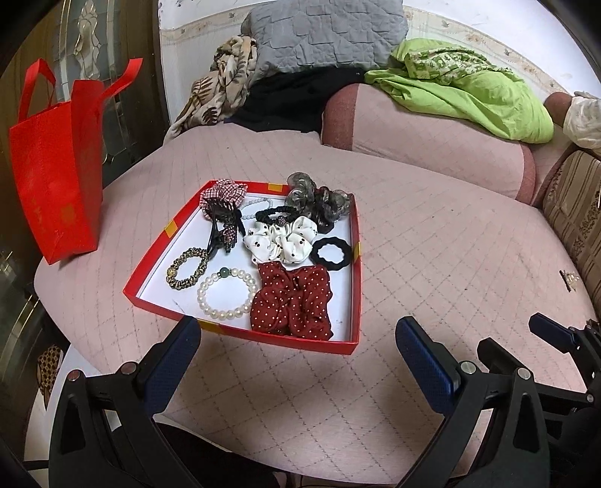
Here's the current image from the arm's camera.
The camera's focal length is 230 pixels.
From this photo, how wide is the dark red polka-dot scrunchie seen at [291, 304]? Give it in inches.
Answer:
2.8 inches
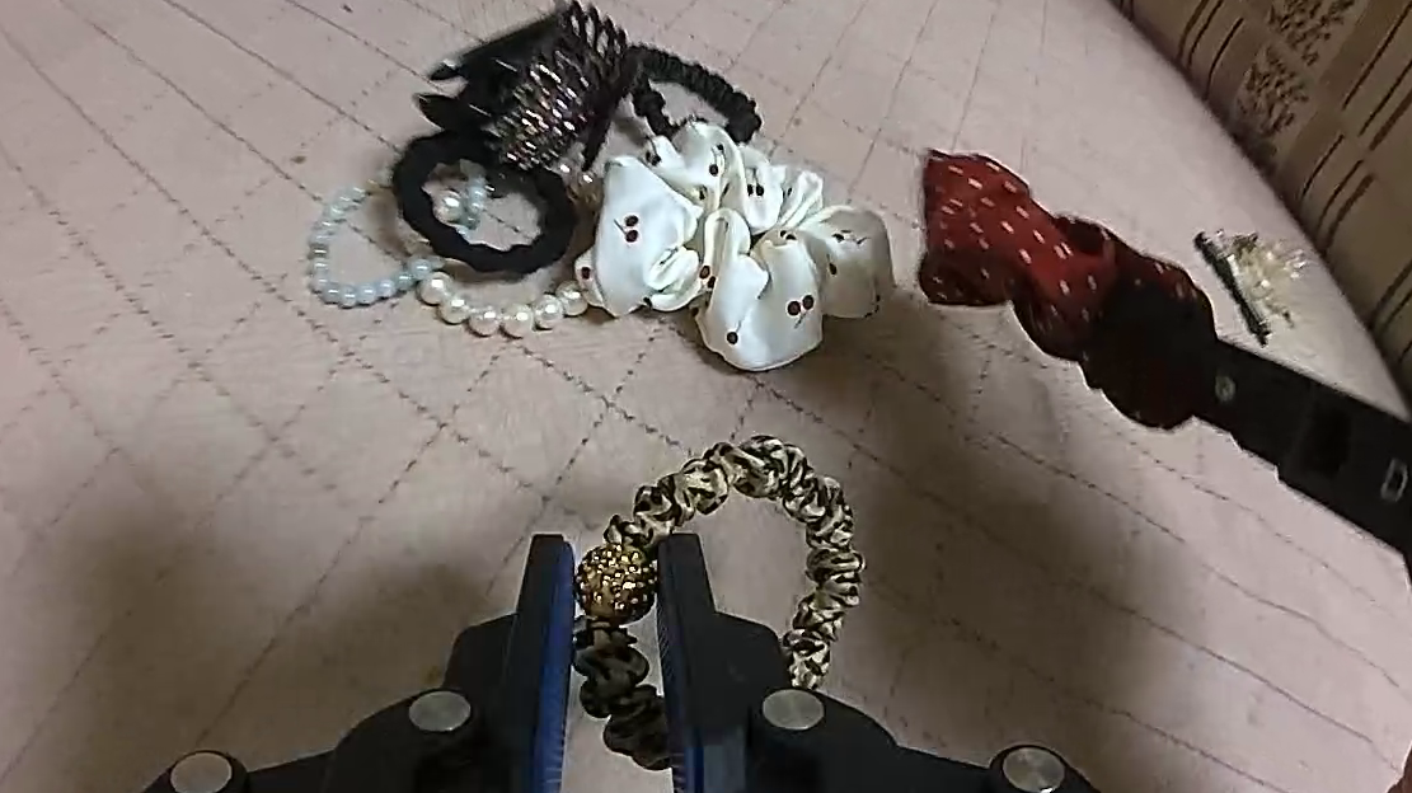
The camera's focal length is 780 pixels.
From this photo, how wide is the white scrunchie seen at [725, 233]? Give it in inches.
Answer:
3.4 inches
